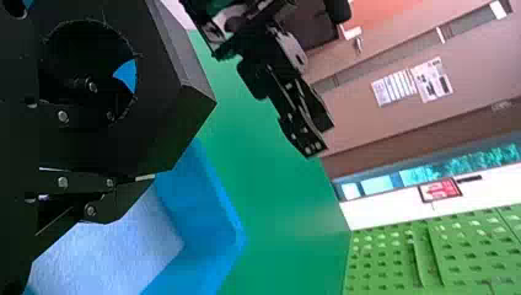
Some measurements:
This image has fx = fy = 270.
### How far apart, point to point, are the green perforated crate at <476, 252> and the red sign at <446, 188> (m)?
0.60

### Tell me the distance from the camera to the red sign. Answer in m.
1.29

